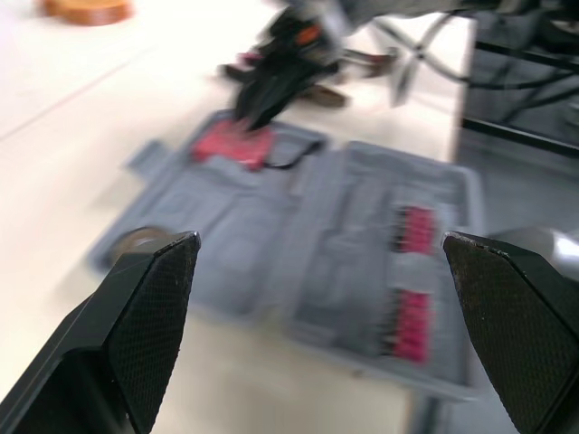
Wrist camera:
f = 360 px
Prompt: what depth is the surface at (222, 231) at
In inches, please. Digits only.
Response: 10.4

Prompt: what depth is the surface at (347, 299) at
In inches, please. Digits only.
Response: 9.0

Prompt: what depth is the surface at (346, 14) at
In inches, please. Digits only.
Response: 11.4

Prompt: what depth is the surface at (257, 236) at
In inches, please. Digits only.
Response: 10.3

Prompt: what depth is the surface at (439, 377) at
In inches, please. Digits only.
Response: 7.7

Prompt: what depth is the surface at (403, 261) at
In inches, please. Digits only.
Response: 9.4

